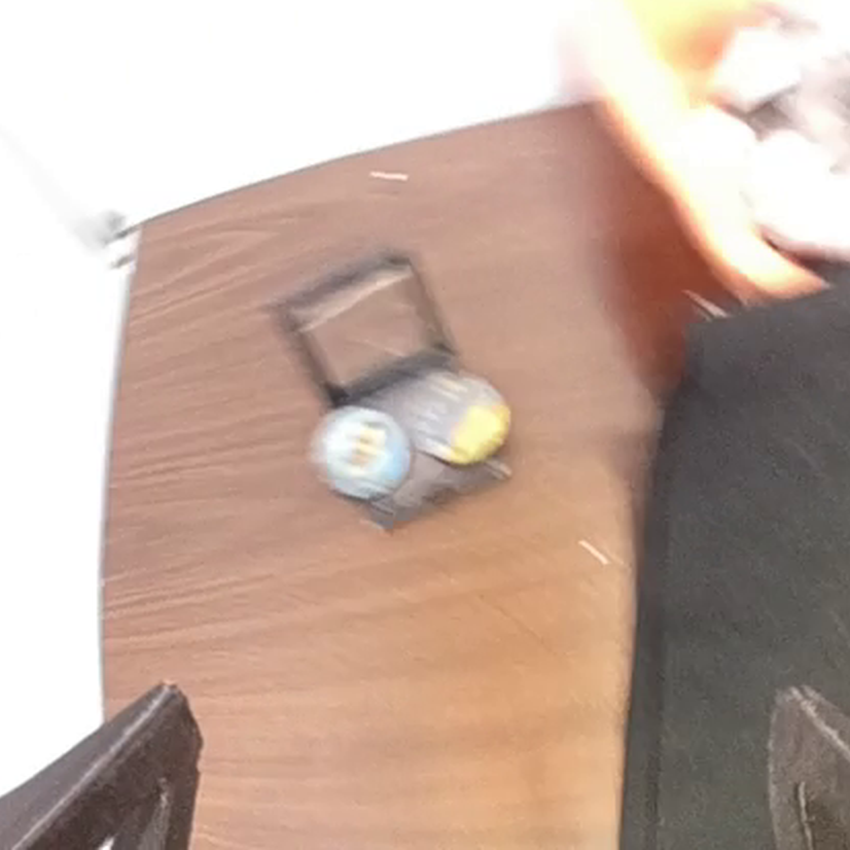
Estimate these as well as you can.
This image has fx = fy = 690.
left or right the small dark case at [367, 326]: Left
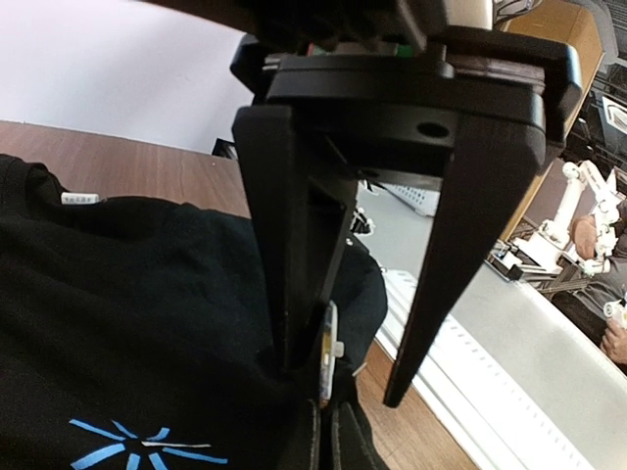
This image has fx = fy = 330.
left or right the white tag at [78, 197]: Left
